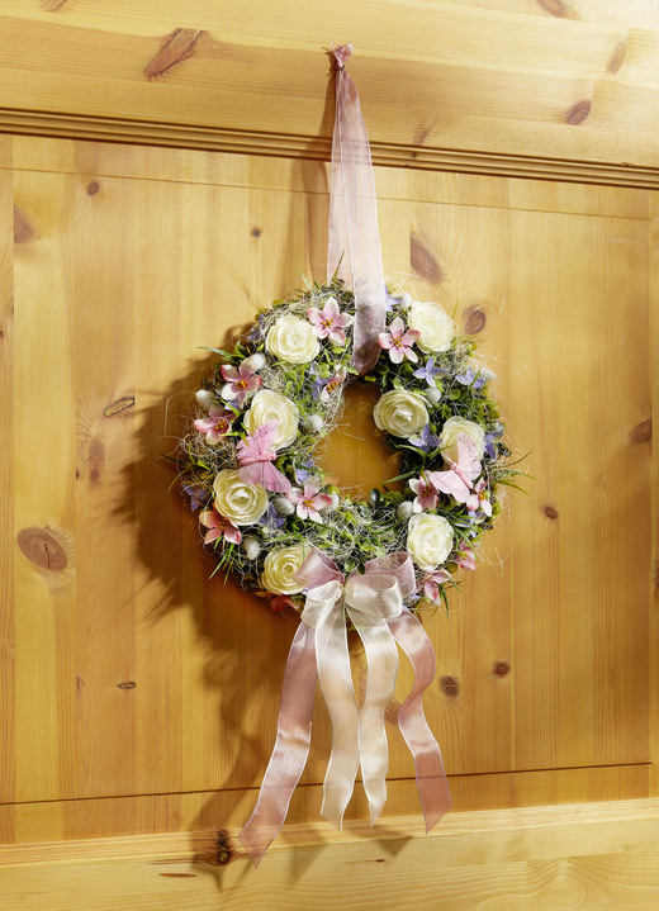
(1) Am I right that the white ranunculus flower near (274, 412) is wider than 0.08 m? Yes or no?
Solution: No
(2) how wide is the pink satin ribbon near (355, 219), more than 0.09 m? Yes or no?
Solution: No
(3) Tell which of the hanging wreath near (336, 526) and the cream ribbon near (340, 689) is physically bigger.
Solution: The hanging wreath.
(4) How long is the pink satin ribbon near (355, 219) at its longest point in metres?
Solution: My estimate is 0.282 m.
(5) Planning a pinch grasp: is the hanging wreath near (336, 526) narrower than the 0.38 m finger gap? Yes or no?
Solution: Yes
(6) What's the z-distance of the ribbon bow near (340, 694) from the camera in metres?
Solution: I'd say 0.854 m.
